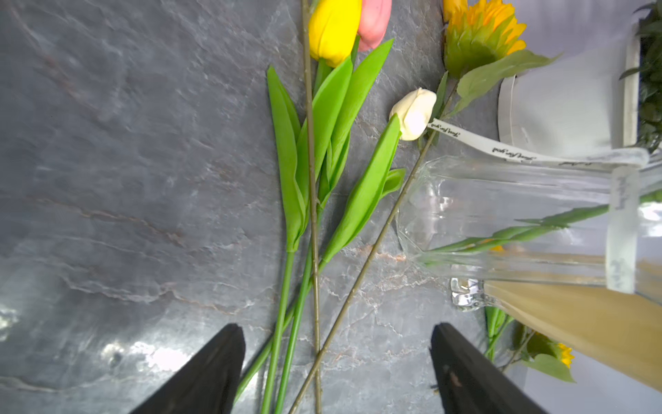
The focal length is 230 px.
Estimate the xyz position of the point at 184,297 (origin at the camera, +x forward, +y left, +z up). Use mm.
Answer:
(128, 82, -48)

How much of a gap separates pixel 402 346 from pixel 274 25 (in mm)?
294

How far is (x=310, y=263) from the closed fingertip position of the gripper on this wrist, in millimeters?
79

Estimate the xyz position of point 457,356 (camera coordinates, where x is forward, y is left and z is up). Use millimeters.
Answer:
(74, -39, -45)

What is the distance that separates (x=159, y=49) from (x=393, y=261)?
9.02 inches

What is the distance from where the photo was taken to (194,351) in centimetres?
13.2

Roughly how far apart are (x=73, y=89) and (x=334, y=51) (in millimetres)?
132

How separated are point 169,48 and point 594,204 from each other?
9.85 inches

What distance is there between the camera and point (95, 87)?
0.342ft

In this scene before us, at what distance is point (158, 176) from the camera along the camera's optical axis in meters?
0.119

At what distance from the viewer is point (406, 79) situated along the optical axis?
23.8 centimetres

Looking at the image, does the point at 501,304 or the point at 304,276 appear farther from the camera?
the point at 501,304

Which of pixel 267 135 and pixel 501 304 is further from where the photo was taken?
pixel 501 304

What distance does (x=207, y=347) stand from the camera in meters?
0.083

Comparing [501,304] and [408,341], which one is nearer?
[408,341]

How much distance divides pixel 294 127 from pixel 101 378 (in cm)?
15.5

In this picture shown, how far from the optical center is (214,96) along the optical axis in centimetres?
13.3

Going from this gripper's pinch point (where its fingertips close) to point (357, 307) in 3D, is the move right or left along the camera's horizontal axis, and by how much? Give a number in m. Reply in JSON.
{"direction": "right", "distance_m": 0.021}

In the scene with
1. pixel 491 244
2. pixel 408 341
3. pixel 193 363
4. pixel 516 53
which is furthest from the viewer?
pixel 408 341

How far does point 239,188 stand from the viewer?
0.471 ft

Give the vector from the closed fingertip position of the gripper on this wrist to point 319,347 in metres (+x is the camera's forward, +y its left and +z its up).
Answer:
(0.086, 0.011, -0.055)

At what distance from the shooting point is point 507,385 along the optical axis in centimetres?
6.2

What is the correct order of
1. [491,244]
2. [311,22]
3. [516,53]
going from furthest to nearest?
1. [516,53]
2. [491,244]
3. [311,22]

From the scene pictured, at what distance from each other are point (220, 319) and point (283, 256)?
0.051 m

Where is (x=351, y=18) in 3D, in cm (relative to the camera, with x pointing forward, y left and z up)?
(14.9, -1.1, 11.1)

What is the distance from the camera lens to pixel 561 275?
0.154m

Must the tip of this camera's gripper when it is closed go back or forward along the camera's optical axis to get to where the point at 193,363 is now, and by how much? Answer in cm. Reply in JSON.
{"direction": "back", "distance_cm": 2.0}
